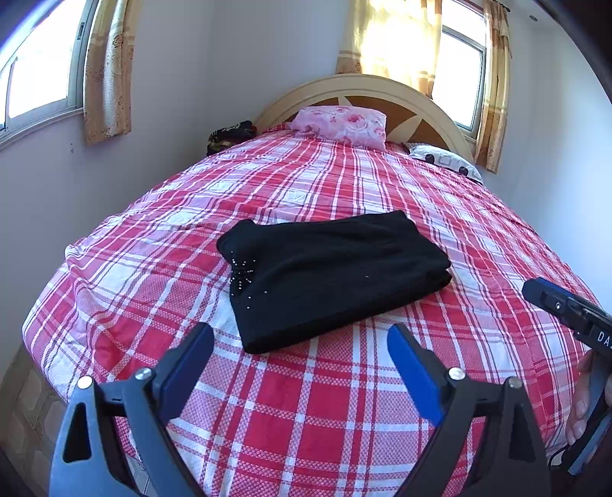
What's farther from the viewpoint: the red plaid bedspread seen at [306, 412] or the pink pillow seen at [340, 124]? the pink pillow
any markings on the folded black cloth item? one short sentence It has a cluster of small shiny dots near its left end.
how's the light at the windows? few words Very bright, overexposed daylight
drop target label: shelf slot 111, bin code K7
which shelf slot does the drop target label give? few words Shelf slot 111
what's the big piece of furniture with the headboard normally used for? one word Sleeping
